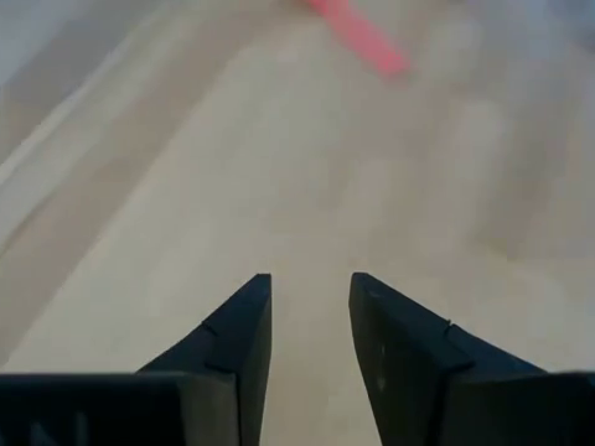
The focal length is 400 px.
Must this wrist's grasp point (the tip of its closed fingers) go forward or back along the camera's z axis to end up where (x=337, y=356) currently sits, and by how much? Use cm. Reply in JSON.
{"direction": "forward", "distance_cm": 15.9}

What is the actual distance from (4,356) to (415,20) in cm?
43.5

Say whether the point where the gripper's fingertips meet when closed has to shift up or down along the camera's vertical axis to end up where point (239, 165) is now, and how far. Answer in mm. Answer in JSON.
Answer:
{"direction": "up", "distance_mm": 64}

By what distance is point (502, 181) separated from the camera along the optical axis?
13.38 inches

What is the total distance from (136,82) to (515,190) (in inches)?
12.67

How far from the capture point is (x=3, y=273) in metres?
0.25

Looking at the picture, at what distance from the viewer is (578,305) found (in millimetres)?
310

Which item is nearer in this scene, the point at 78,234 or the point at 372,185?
the point at 78,234

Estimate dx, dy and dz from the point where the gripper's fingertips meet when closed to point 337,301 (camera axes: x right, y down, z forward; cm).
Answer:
(2.4, 3.5, 17.2)

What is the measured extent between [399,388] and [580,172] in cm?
36.5

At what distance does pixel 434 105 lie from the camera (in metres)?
0.36

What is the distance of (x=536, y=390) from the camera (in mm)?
43

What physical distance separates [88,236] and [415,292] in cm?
23.5

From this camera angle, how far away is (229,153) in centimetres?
31.1

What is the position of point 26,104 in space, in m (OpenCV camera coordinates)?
(-0.211, -0.092, 0.298)

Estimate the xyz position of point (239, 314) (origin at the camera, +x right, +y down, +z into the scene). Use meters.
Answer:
(-0.011, 0.018, 0.078)

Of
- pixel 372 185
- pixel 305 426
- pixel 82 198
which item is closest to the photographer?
pixel 305 426

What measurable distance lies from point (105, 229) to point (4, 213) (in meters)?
0.07

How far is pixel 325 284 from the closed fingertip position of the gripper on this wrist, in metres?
0.18

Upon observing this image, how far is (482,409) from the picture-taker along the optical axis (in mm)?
52

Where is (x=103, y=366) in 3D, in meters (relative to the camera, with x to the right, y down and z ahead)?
(-0.122, 0.090, 0.243)

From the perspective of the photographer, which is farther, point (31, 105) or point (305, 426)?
point (31, 105)

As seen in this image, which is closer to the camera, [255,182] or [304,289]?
[304,289]

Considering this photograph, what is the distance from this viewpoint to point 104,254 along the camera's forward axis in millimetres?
267

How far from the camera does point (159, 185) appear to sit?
0.29 meters

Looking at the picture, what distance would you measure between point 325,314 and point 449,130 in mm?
194

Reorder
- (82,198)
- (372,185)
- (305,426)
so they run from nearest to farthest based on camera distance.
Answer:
(305,426)
(82,198)
(372,185)
